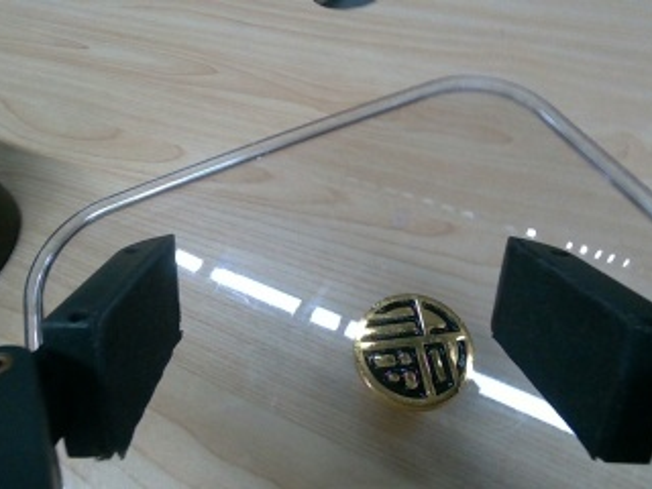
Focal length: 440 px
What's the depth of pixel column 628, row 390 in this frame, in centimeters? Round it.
around 7 centimeters
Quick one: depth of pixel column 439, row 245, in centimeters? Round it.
around 18 centimeters
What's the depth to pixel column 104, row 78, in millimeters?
around 256 millimeters
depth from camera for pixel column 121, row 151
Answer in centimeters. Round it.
around 22 centimeters
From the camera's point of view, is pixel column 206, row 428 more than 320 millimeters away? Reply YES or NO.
NO
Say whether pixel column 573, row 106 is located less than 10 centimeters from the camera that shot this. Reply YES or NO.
NO
